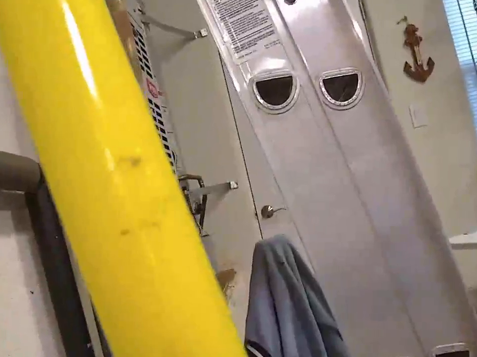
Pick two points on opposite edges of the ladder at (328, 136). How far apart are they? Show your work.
Physical size ≈ 13.2 cm
Endpoints: (269, 163), (392, 108)
Size in pixels = √((392 - 269)² + (163 - 108)²) = 135 px
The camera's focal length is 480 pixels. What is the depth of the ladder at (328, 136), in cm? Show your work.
Distance from the camera = focal length · physical size / size in pixels = 480 · 13.2 / 135 = 46.9 cm
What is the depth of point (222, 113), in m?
2.835
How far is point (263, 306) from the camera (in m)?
1.003
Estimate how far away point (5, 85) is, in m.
0.510
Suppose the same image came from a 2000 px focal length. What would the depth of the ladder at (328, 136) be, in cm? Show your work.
Distance from the camera = focal length · physical size / size in pixels = 2000 · 13.2 / 135 = 195.6 cm
